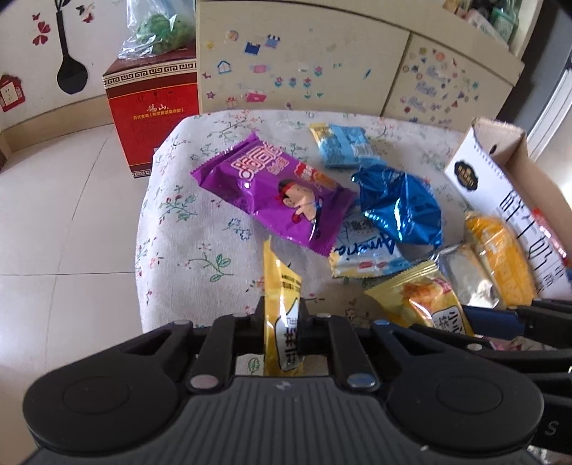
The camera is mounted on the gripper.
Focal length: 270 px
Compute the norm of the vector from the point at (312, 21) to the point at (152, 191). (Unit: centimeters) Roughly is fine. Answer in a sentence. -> The direct distance between the point at (312, 21) and the point at (152, 191) works out to 27 centimeters.
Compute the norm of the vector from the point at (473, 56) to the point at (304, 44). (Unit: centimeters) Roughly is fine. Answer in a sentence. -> The direct distance between the point at (473, 56) and the point at (304, 44) works out to 28 centimeters.
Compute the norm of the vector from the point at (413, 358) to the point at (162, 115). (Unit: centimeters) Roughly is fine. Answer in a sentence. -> The direct distance between the point at (413, 358) and the point at (162, 115) works out to 59 centimeters.
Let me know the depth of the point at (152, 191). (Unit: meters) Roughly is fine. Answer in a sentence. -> The distance between the lens and the point at (152, 191) is 0.26 meters.
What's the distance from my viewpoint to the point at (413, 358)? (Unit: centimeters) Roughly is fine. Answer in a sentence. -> In this image, the depth of the point at (413, 358) is roughly 6 centimeters.
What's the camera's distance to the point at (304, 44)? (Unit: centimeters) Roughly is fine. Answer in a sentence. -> The estimated depth of the point at (304, 44) from the camera is 26 centimeters.
